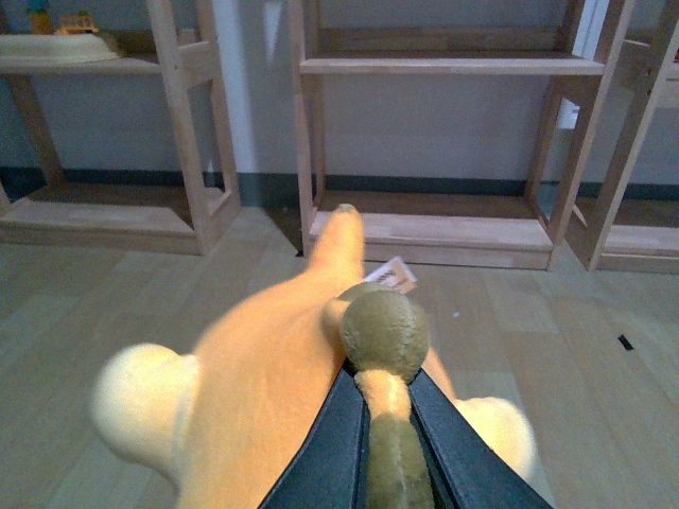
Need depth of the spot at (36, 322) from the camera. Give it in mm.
926
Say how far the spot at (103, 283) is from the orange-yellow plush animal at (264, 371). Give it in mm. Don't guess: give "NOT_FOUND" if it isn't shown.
1087
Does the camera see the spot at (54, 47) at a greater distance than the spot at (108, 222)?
nope
